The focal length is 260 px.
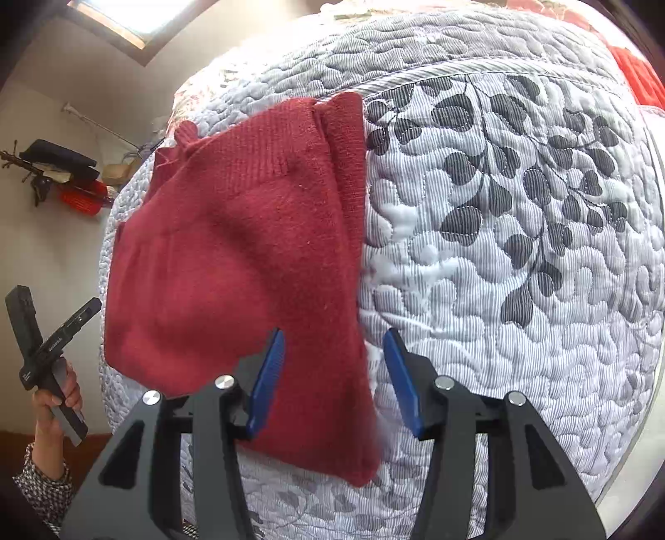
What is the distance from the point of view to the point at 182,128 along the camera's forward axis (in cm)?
22.3

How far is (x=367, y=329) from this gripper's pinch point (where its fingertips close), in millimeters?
37

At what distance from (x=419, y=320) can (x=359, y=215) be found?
73 mm

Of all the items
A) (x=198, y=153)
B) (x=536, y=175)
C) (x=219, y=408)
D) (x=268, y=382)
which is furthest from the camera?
(x=198, y=153)

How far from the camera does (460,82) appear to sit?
116mm

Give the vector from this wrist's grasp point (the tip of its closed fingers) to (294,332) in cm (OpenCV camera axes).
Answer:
(-2.6, 0.2, 3.1)

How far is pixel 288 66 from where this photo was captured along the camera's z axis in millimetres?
184

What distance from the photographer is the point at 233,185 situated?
187mm

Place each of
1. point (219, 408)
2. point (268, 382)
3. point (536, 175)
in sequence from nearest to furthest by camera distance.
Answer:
point (219, 408) → point (268, 382) → point (536, 175)

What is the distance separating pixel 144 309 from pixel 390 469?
336 millimetres

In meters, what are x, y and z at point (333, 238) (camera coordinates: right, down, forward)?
(0.000, -0.021, 0.153)

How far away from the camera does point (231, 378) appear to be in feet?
0.250

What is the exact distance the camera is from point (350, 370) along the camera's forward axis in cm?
14.4

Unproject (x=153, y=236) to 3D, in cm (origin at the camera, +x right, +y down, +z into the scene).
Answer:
(-23.7, -4.9, 27.2)

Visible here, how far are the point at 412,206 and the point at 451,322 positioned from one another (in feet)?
0.238

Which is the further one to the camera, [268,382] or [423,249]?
[423,249]

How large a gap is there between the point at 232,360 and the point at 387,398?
0.415 ft

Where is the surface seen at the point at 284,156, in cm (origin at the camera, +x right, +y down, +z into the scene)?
(-3.6, -8.5, 17.0)

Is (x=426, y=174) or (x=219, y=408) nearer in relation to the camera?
(x=219, y=408)

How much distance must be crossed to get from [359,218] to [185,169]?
19.9 cm

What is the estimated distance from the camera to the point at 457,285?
5.46 inches

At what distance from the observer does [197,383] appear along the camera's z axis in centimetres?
21.3

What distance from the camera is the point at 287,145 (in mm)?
169

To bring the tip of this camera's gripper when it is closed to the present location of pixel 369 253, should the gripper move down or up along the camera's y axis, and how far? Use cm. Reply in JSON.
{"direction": "up", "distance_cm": 4.9}

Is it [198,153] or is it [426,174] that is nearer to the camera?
[426,174]

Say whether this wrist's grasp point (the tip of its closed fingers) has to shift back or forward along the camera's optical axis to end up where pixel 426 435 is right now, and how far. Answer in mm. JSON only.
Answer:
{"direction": "back", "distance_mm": 65}

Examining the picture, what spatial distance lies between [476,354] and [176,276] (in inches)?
10.83
